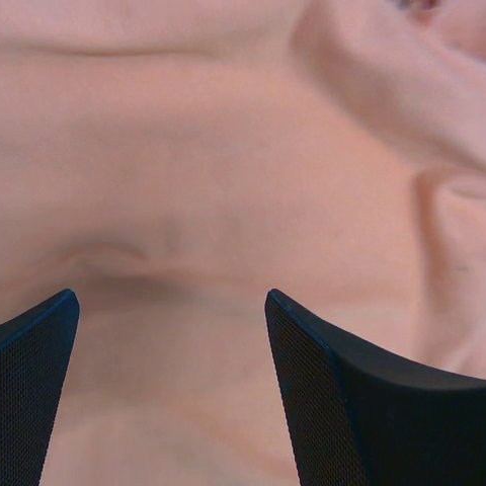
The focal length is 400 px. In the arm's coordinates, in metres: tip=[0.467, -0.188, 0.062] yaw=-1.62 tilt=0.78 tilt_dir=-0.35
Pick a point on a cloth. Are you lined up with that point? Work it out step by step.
Cloth: pixel (170, 161)
Where the gripper would land, going straight down: (148, 276)
Error right in the image ≈ 0.010 m
Error up in the image ≈ 0.054 m
Image right, in the arm's axes = (cos(yaw), sin(yaw)) = (cos(-1.62), sin(-1.62)) = (-0.049, -0.999)
Image up, in the arm's axes = (-sin(yaw), cos(yaw)) = (0.999, -0.049)
Move = error right * image right + error up * image up = 0.010 * (-0.049, -0.999) + 0.054 * (0.999, -0.049) = (0.053, -0.013) m
Target = tip + move = (0.467, -0.188) + (0.053, -0.013) = (0.520, -0.201) m
Length of the move = sqrt(0.053^2 + (-0.013)^2) = 0.055 m
Lined up (within 0.02 m)? 0.055 >= 0.02, so no
